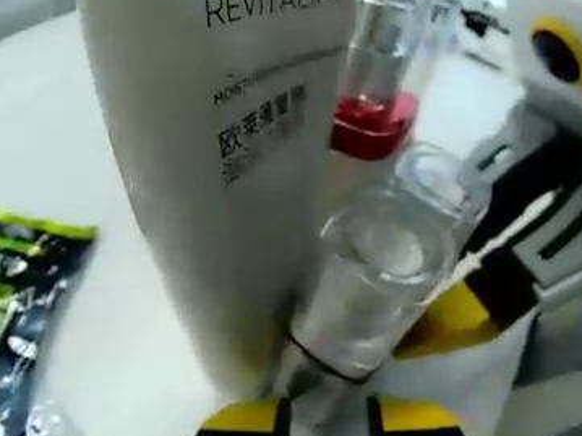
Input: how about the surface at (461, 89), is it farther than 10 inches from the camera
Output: Yes
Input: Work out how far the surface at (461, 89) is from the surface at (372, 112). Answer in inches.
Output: Approximately 21.3 inches.
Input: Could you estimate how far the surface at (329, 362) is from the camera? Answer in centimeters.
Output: It's 8.4 centimeters away.
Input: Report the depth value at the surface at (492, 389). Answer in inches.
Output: About 6.3 inches from the camera.
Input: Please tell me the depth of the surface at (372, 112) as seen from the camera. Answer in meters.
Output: 0.084 meters or so.
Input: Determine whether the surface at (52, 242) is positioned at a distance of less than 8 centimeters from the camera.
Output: No
